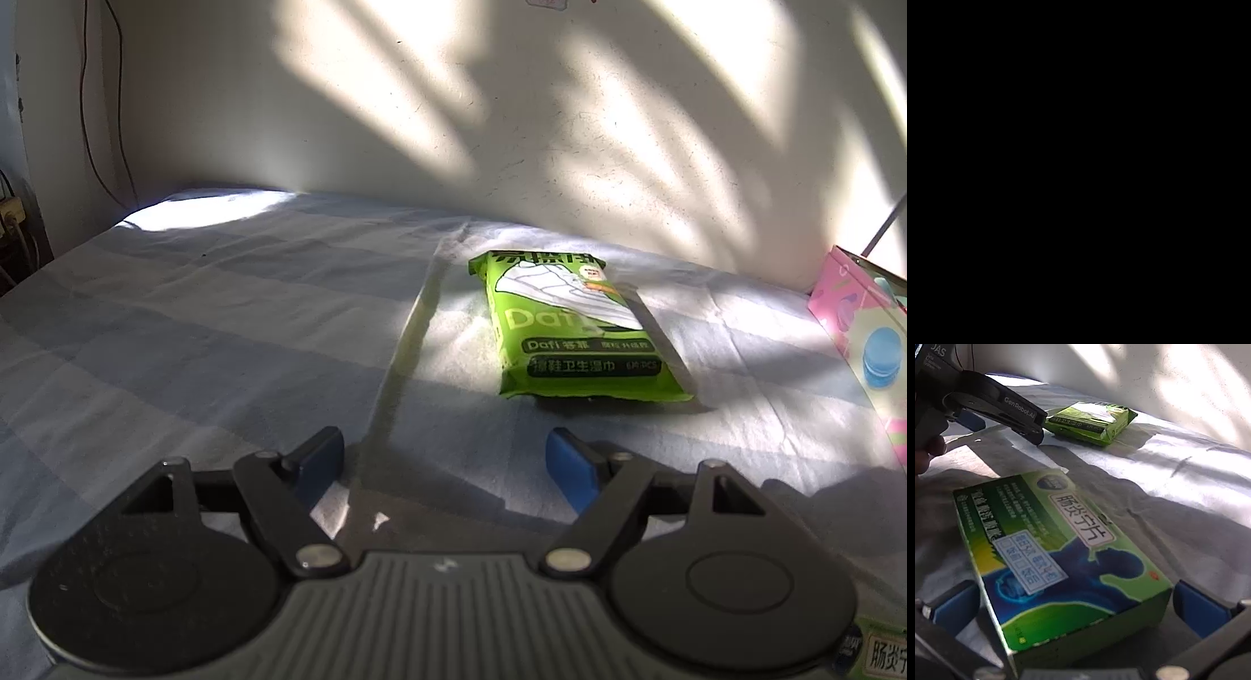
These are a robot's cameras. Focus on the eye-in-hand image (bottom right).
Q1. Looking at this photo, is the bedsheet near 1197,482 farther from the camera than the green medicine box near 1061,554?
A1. Yes.

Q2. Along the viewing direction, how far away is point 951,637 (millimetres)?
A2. 70 millimetres.

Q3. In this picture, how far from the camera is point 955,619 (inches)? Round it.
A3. 4 inches.

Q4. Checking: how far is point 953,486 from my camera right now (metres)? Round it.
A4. 0.24 metres.

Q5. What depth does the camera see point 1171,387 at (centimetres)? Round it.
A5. 48 centimetres.

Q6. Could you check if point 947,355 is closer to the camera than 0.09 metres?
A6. No.

